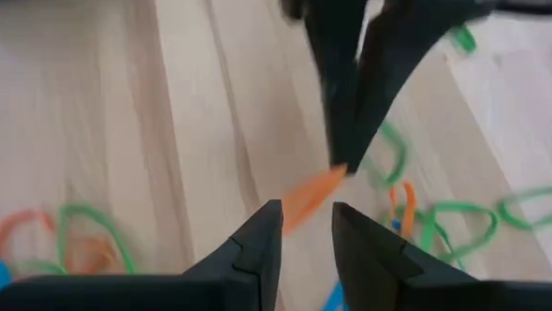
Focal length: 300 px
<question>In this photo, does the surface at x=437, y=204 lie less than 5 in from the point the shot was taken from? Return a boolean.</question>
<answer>false</answer>
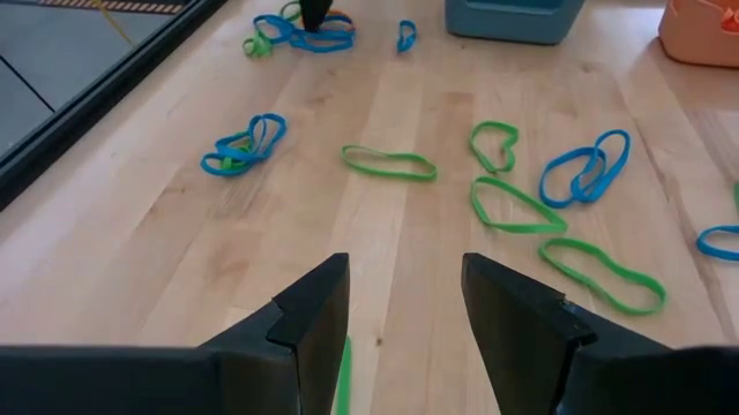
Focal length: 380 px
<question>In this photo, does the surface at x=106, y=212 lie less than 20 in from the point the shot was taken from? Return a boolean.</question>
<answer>true</answer>
